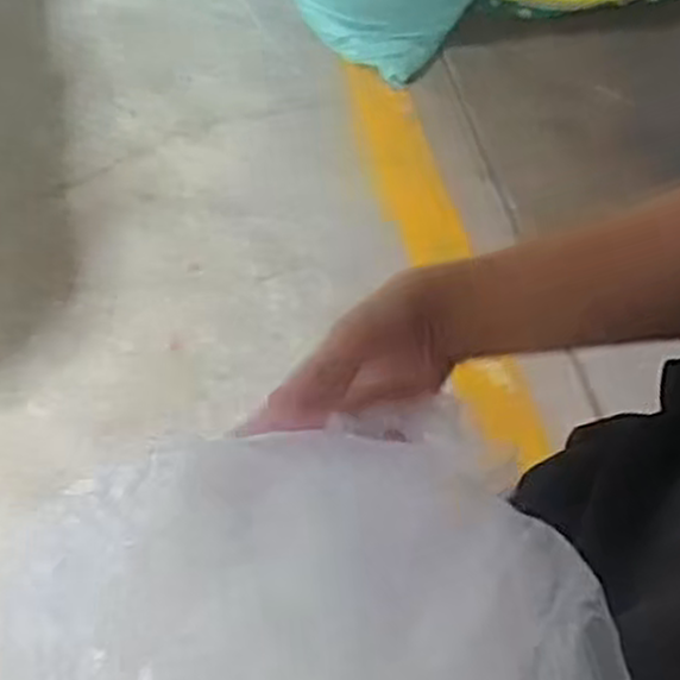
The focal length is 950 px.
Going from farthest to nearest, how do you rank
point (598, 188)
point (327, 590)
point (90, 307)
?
point (598, 188), point (90, 307), point (327, 590)

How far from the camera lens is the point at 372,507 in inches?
14.88

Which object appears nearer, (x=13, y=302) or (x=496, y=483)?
(x=496, y=483)

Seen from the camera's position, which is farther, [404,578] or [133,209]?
[133,209]

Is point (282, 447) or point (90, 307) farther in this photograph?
point (90, 307)

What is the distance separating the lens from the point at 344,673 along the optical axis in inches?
11.99

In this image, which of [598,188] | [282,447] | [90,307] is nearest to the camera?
[282,447]

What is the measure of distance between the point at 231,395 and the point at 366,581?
1.236m

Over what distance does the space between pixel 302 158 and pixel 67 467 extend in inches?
26.60

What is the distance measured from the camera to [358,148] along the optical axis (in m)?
1.793

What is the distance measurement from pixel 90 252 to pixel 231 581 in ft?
4.562

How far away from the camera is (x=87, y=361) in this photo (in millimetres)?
1584

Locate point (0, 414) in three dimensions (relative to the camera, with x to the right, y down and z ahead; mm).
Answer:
(-526, 108, 1547)

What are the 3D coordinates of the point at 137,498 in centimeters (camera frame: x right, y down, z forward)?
(-7.2, 5.5, 35.8)

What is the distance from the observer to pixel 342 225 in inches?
68.16

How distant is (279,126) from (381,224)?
274 mm

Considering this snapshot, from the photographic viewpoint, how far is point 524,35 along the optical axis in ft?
6.452

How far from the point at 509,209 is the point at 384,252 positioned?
0.258 metres

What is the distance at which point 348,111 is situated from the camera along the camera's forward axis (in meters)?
1.831

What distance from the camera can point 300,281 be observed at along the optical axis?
167.3 centimetres

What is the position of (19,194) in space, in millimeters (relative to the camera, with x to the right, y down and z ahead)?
(-557, -257, 1666)

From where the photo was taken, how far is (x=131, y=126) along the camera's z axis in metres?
1.718

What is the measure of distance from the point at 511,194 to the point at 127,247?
2.330ft
